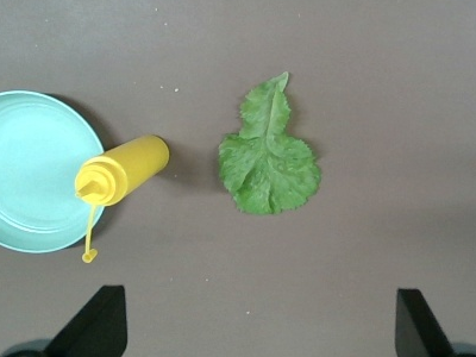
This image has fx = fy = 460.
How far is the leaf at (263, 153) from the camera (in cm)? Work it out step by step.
Physical size ≈ 14.4 cm
Opposite edges: (245, 98), (282, 211)
Size in pixels = √((282 - 245)² + (211 - 98)²) = 119 px
Depth = focal length · physical size / size in pixels = 460 · 14.4 / 119 = 55.7 cm
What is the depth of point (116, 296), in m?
0.142
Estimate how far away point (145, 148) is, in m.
0.496
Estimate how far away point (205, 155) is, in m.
0.558
